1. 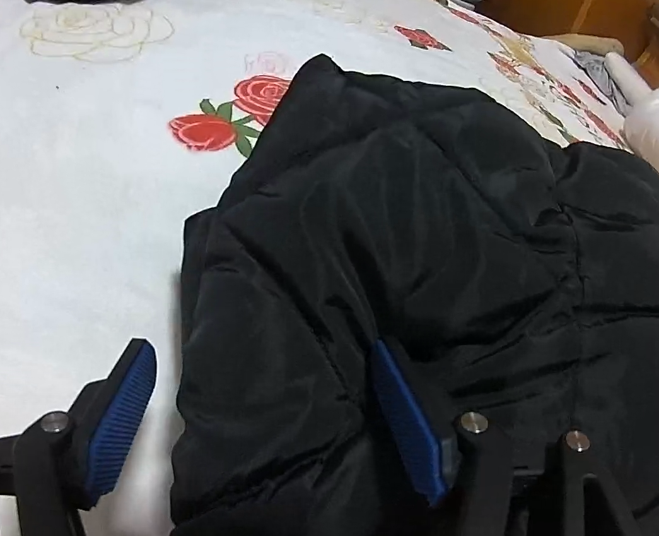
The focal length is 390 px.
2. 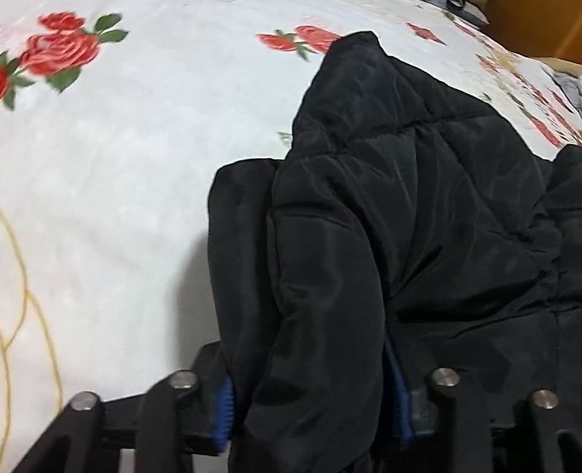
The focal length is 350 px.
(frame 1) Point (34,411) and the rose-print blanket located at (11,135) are 19.1 centimeters apart.
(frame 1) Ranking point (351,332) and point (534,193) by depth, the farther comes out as point (534,193).
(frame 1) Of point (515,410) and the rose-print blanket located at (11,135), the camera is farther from the rose-print blanket located at (11,135).
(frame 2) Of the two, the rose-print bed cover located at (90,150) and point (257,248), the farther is the rose-print bed cover located at (90,150).
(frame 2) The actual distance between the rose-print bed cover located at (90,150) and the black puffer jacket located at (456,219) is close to 20.7 centimeters.
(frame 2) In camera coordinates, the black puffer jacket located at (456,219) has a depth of 10.8 centimeters.
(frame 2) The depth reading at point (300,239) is 8.8 centimeters.
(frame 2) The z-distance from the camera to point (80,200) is 17.1 centimeters.
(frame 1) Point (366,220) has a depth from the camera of 13.2 centimeters.
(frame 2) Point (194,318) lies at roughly 16.1 centimeters from the camera.
